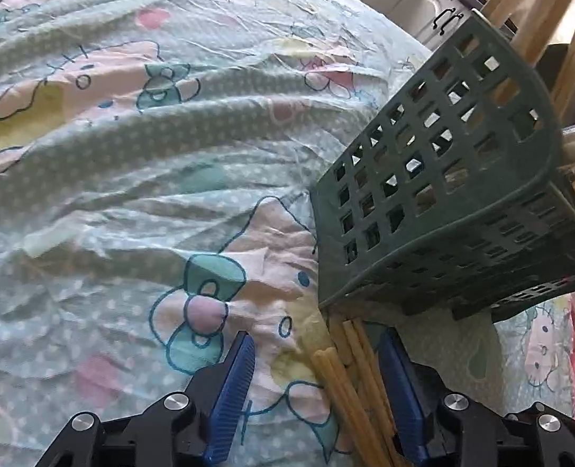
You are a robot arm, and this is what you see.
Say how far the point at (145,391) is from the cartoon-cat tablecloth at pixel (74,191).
7.9cm.
